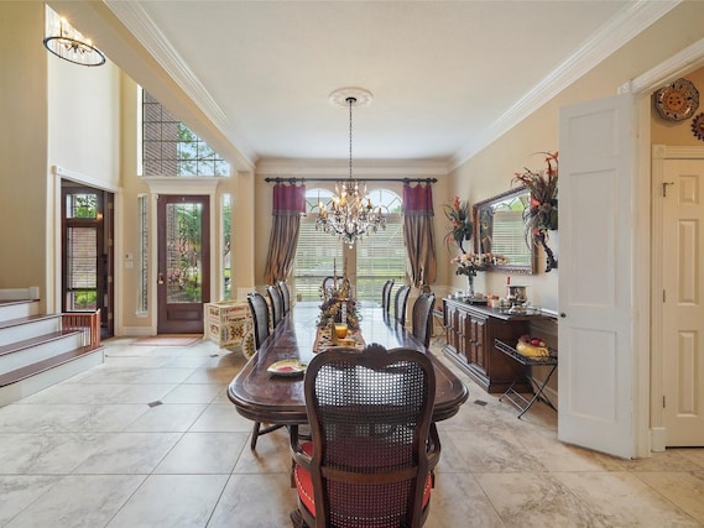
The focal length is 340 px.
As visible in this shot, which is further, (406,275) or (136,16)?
(406,275)

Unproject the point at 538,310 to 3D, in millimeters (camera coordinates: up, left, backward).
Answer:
(-456, -1804, -3303)

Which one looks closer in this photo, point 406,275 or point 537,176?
point 537,176

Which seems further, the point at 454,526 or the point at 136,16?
the point at 136,16

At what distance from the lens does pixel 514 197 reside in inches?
151

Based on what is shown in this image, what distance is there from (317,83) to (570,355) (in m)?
3.19

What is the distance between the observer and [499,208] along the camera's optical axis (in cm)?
419

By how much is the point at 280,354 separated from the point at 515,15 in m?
2.78

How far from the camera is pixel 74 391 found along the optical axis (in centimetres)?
338

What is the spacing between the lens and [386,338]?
244cm

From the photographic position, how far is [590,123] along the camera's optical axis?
238cm

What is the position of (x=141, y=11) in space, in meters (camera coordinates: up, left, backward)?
(1.69, 1.41, -2.23)

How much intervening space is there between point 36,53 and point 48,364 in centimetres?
400

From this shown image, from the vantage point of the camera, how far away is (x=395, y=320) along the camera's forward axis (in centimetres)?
320

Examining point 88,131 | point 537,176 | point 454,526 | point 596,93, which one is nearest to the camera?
point 454,526

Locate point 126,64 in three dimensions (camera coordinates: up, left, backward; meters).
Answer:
(1.49, 1.69, -2.50)

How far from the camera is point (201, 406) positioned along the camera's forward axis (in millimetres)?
3057

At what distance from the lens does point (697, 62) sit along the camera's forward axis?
6.35 ft

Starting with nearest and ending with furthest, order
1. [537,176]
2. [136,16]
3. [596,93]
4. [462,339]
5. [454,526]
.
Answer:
1. [454,526]
2. [136,16]
3. [596,93]
4. [537,176]
5. [462,339]

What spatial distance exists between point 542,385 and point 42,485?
3.70 m

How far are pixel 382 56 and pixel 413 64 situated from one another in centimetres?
31

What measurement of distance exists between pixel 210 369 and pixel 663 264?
4.44 metres

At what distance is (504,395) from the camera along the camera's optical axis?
3276mm
